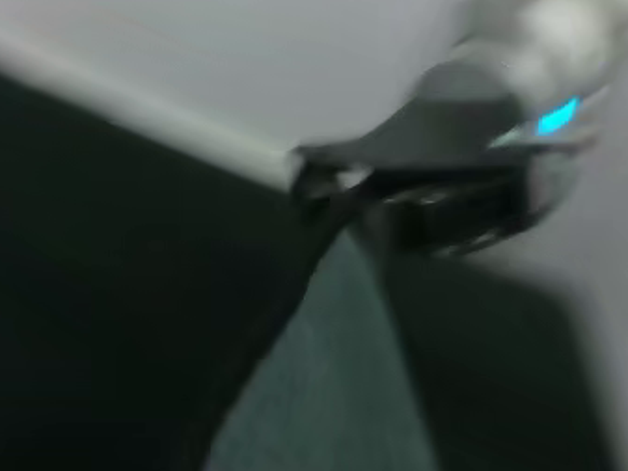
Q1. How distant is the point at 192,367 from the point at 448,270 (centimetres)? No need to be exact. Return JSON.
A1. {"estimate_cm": 32}

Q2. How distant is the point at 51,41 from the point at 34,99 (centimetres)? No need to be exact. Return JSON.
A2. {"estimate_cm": 5}

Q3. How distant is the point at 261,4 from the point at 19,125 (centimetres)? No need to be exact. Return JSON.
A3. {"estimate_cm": 21}

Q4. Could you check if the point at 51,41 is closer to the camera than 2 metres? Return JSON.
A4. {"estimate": true}

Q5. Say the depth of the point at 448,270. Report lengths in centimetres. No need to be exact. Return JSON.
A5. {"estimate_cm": 91}

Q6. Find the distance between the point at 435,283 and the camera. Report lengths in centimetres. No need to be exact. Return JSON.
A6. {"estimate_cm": 88}

